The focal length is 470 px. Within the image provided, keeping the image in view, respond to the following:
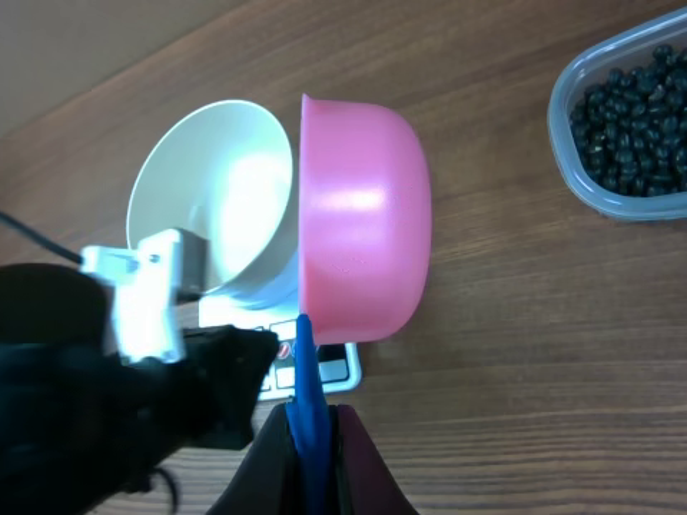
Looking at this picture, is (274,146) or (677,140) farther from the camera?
(274,146)

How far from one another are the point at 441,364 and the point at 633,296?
135mm

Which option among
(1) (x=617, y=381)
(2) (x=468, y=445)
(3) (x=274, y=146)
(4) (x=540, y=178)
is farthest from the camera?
(3) (x=274, y=146)

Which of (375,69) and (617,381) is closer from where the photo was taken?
(617,381)

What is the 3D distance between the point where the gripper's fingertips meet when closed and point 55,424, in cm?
13.3

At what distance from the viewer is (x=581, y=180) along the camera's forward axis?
0.906ft

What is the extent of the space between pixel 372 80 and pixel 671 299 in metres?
0.304

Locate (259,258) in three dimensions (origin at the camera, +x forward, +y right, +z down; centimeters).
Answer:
(32.3, -5.9, 0.0)

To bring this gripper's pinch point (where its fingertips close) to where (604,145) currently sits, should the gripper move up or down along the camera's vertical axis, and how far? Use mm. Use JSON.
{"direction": "up", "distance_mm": 104}

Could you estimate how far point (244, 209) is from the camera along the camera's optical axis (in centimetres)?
42.8

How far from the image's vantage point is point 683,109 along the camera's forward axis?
28.3 cm

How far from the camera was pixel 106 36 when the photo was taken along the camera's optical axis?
590mm

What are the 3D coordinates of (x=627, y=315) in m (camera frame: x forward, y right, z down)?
(0.313, 0.185, 0.038)

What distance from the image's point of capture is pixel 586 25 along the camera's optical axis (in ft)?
1.236

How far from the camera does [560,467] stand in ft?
1.004

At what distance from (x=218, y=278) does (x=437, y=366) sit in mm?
205

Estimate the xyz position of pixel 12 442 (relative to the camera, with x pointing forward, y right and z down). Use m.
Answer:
(0.163, -0.123, 0.069)

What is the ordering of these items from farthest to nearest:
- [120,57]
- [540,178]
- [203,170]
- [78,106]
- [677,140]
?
1. [78,106]
2. [120,57]
3. [203,170]
4. [540,178]
5. [677,140]

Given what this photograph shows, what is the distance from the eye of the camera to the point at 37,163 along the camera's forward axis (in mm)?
675

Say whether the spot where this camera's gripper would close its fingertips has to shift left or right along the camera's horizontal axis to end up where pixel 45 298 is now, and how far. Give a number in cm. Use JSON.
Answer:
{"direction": "left", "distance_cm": 10.8}

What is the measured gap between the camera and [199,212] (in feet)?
1.424

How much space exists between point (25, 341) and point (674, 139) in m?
0.340

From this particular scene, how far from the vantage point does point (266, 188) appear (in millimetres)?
421

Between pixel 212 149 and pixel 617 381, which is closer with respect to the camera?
pixel 617 381

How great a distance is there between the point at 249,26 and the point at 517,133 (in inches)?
13.87

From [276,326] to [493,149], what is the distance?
230 mm

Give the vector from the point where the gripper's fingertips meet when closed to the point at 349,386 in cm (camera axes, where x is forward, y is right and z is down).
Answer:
(26.9, 1.1, 6.6)
